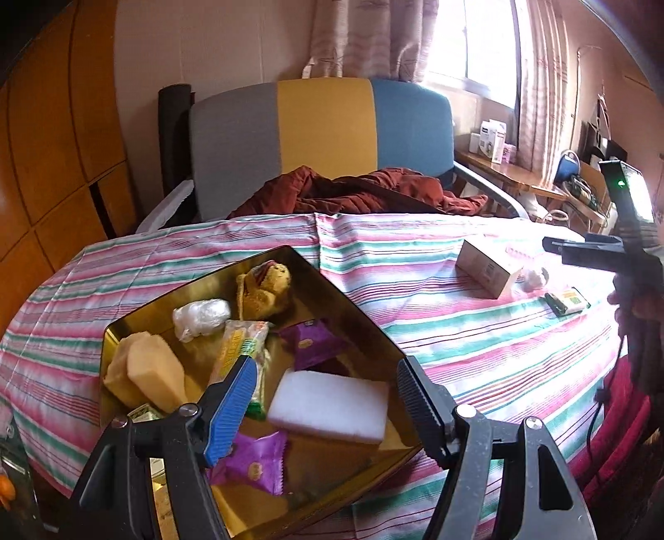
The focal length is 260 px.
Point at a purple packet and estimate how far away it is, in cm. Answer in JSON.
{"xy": [312, 344], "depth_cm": 23.5}
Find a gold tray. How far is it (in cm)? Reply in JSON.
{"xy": [328, 475], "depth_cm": 17.1}
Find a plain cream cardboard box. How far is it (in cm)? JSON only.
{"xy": [487, 263], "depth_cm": 32.6}
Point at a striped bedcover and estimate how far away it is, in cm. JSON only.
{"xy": [506, 357], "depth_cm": 24.6}
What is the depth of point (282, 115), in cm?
80.9
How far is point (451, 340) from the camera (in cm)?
27.1
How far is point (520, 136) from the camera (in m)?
1.04
